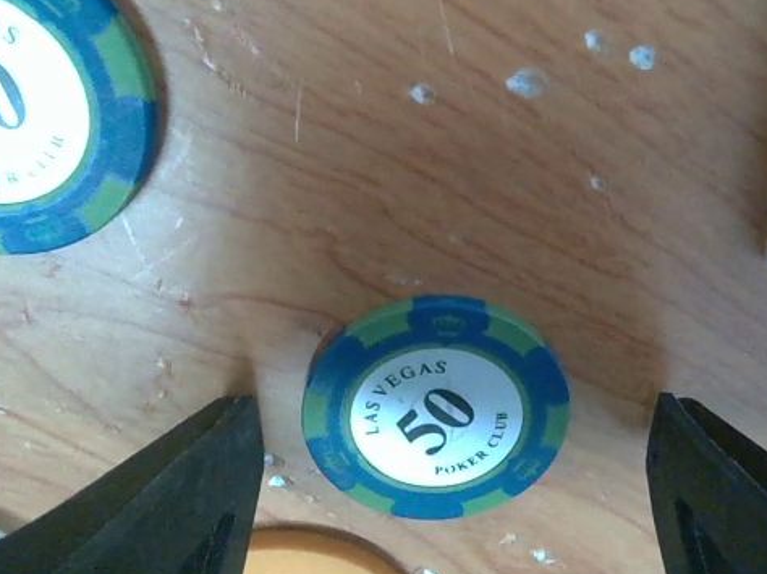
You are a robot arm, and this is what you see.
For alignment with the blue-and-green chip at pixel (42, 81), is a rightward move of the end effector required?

no

